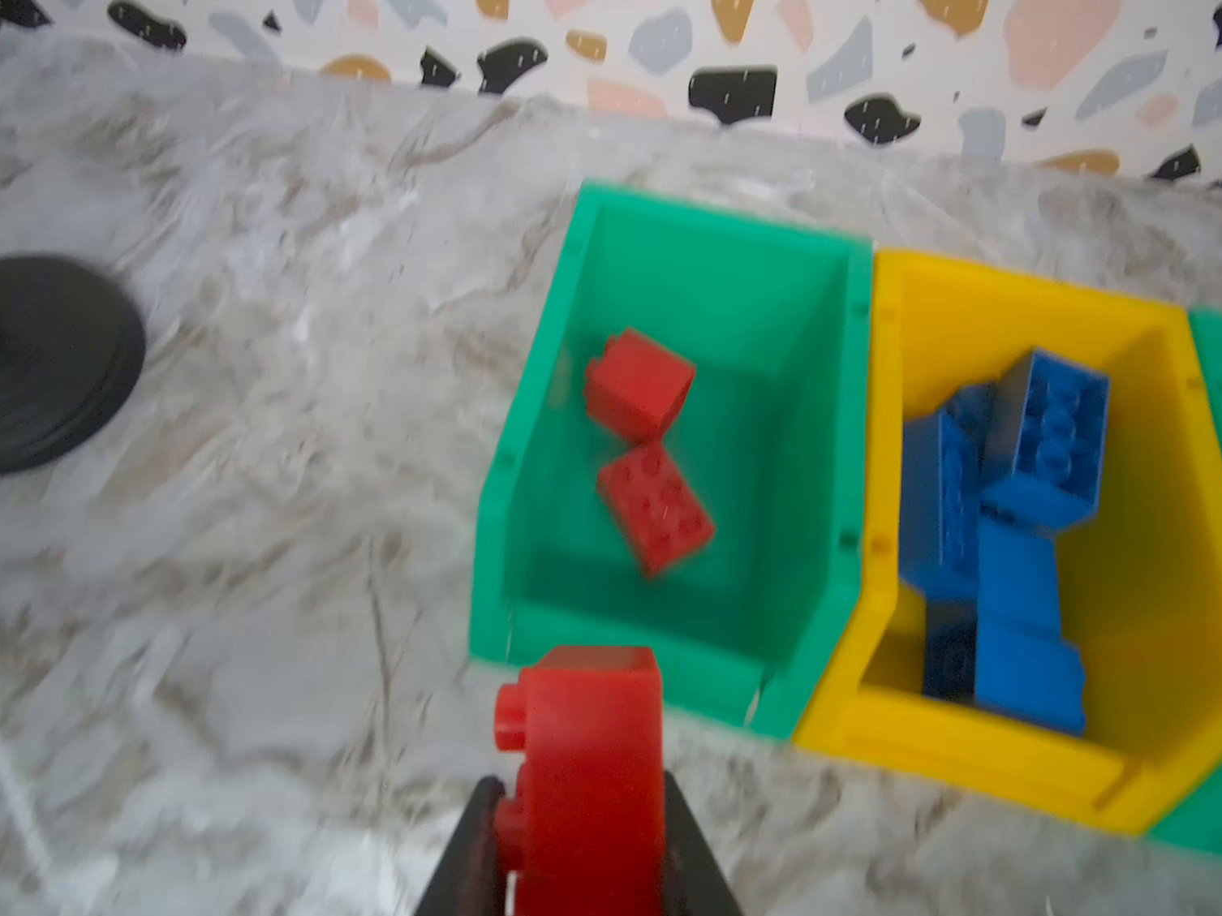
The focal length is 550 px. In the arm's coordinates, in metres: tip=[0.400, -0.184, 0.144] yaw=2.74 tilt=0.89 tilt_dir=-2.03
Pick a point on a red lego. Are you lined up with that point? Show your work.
Red lego: pixel (588, 771)
Where the gripper would land if lowered straight down: (574, 802)
Error right in the image ≈ 0.000 m
Error up in the image ≈ 0.005 m
Image right, in the arm's axes = (cos(yaw), sin(yaw)) = (cos(2.74), sin(2.74)) = (-0.920, 0.391)
Image up, in the arm's axes = (-sin(yaw), cos(yaw)) = (-0.391, -0.920)
Move = error right × image right + error up × image up = 0.000 × (-0.920, 0.391) + 0.005 × (-0.391, -0.920) = (-0.002, -0.005) m
New position = tip + move = (0.400, -0.184) + (-0.002, -0.005) = (0.398, -0.189) m
Length of the move = √((-0.002)² + (-0.005)²) = 0.005 m
Lined up (within 0.02 m)? 0.005 < 0.02, so yes
